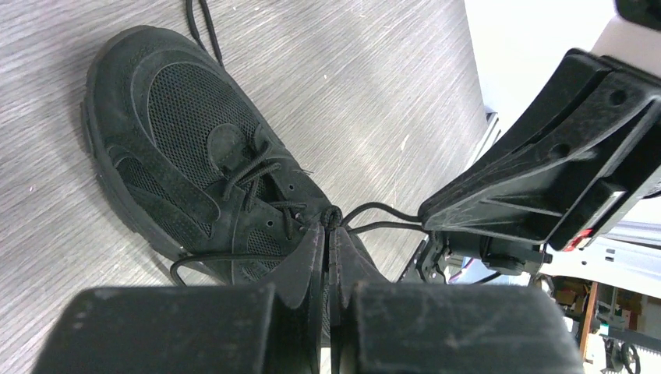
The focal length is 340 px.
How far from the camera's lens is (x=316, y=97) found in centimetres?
33.6

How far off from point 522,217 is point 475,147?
0.467 m

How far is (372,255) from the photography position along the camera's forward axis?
0.425 meters

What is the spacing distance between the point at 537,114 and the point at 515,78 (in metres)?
0.526

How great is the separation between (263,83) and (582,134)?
0.229 metres

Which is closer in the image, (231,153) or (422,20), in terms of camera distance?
(231,153)

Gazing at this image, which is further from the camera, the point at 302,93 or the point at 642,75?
the point at 302,93

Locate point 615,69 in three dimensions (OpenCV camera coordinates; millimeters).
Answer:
(143, -59, 167)

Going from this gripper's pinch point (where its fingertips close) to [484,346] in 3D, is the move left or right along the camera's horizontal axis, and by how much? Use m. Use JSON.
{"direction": "right", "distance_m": 0.017}

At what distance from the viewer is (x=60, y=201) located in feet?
0.637

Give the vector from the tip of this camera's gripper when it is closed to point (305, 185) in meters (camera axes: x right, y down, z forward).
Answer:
(-0.014, -0.020, 0.076)

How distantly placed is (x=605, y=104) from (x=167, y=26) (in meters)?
0.263

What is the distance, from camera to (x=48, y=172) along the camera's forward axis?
0.622 ft

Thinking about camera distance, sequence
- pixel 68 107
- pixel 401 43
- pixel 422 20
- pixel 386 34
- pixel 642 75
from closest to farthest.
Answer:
pixel 642 75 < pixel 68 107 < pixel 386 34 < pixel 401 43 < pixel 422 20

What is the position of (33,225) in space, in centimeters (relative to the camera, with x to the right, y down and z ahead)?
(-16.6, 2.1, 18.7)

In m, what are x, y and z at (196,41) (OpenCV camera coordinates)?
(-0.097, -0.107, 0.244)

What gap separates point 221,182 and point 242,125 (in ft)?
0.121

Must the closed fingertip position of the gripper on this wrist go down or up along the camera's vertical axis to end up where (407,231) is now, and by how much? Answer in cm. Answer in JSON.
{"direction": "down", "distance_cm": 4.4}

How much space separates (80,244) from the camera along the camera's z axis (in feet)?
0.667

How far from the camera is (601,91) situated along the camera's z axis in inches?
6.41

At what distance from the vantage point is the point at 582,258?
438 mm

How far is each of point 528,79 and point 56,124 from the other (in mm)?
694

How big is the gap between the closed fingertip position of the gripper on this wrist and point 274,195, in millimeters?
72

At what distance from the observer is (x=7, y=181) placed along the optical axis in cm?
17.8

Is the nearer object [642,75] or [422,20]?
[642,75]

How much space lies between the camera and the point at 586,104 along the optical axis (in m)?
0.167

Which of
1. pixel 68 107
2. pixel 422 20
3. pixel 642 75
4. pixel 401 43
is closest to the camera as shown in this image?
pixel 642 75
